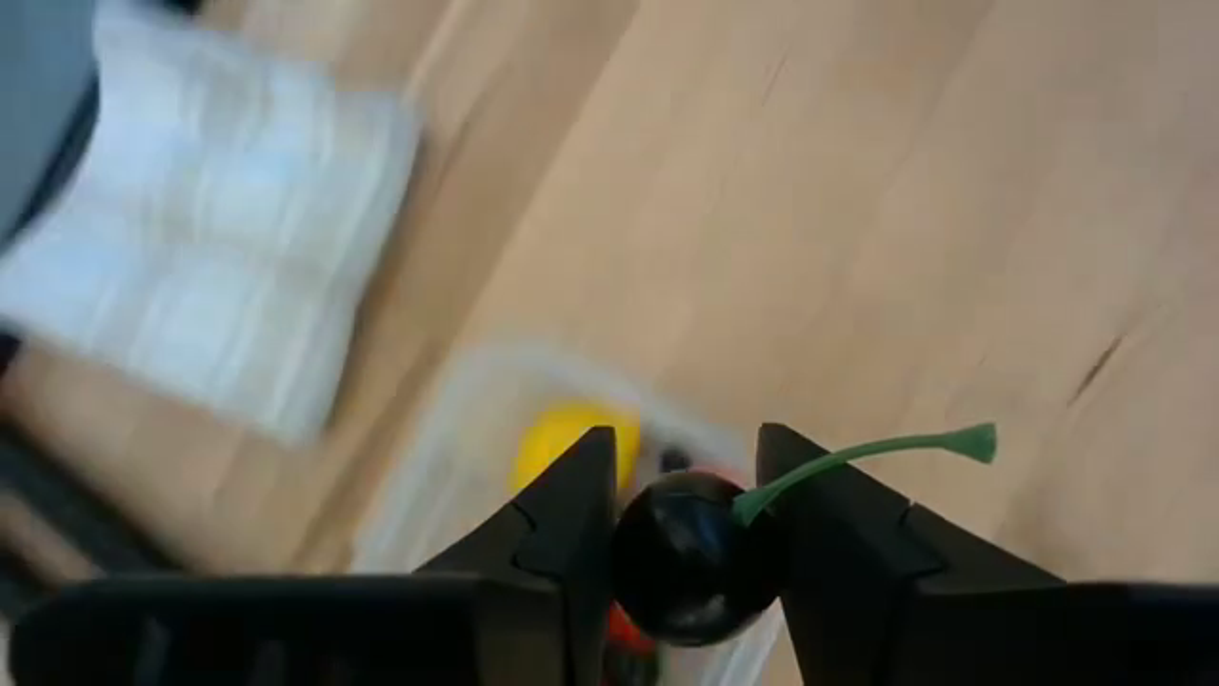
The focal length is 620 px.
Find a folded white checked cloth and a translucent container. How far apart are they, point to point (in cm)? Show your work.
Folded white checked cloth: pixel (210, 267), depth ≈ 27.5 cm
Translucent container: pixel (477, 412), depth ≈ 28.6 cm
Gap in the image plane ≈ 13.5 cm
Depth gap = 28.6 - 27.5 = 1.1 cm
Straight-line distance = √(gap in the image plane² + depth gap²) = √(13.5² + 1.1²) = 13.5 cm
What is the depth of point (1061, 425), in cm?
23.8
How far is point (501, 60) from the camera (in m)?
0.306
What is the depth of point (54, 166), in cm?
32.9
